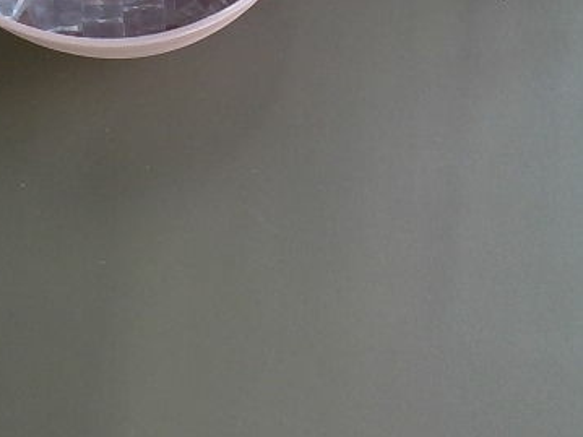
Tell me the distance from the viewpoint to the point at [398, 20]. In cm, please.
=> about 42.3 centimetres
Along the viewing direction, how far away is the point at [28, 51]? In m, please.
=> about 0.393 metres
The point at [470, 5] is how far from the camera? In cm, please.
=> about 43.0 centimetres
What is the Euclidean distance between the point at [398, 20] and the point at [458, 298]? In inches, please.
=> about 6.2 inches
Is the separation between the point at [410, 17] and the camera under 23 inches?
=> yes
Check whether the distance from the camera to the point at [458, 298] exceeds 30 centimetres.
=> yes
